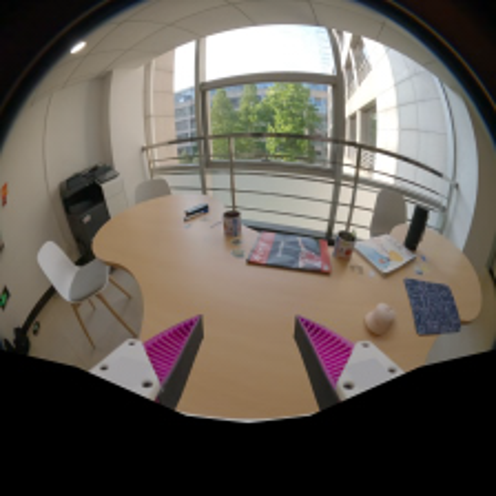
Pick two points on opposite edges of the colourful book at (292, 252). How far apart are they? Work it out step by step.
True size ~ 28.3 cm
Endpoints: (252, 247), (329, 257)
Apparent size = sqrt((329 - 252)**2 + (257 - 247)**2) = 78 px
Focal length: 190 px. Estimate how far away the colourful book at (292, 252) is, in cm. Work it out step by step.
Depth = focal length * true size / apparent size = 190 * 28.3 / 78 = 68.9 cm
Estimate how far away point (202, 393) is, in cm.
29.6
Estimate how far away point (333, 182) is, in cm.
173.3
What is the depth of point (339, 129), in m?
1.428
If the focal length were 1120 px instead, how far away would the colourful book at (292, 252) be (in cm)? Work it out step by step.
Depth = focal length * true size / apparent size = 1120 * 28.3 / 78 = 406.4 cm
